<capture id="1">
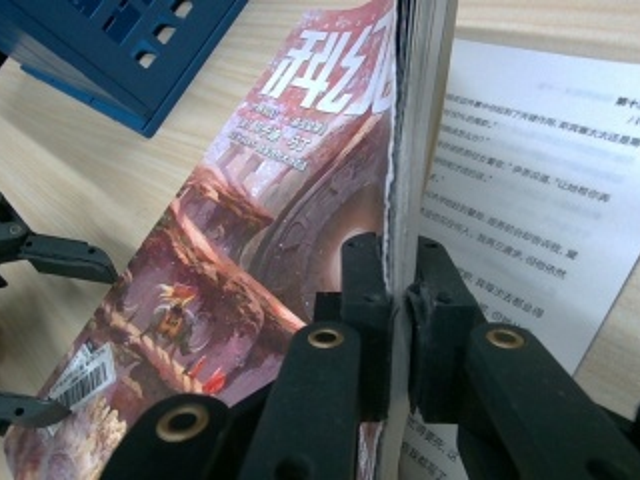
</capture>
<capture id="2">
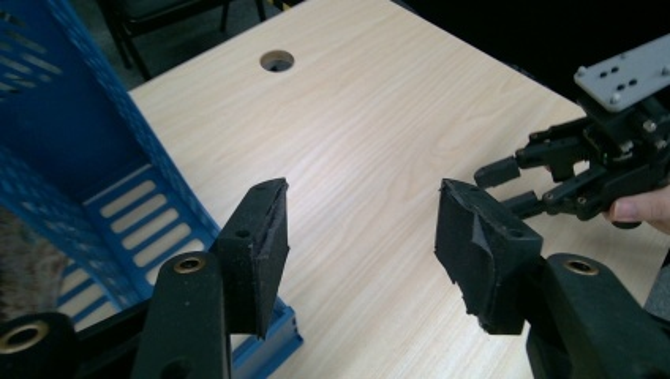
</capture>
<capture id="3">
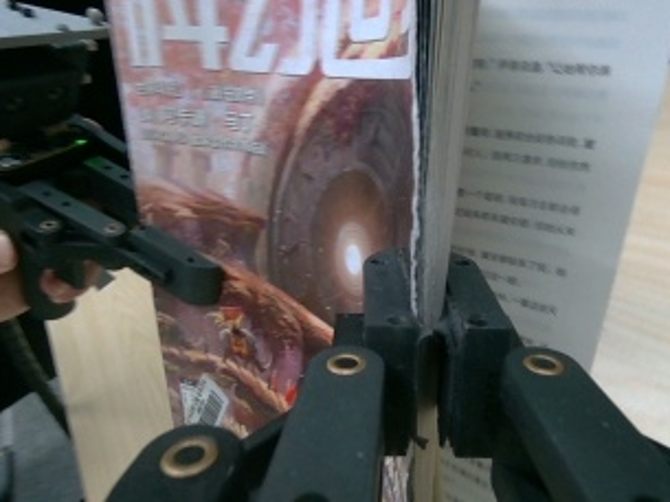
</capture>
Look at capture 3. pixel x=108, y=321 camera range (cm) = 46.2
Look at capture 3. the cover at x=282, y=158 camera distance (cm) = 16.9
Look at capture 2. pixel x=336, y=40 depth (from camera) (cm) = 53.1
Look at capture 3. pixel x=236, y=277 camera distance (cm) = 19.0
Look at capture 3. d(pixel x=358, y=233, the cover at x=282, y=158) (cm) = 4.2
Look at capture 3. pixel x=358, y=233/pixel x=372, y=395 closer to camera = pixel x=372, y=395
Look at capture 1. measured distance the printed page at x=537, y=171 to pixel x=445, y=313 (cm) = 9.2
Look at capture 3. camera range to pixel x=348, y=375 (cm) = 6.8
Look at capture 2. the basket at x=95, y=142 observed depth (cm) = 33.0
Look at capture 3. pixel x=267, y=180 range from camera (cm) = 17.4
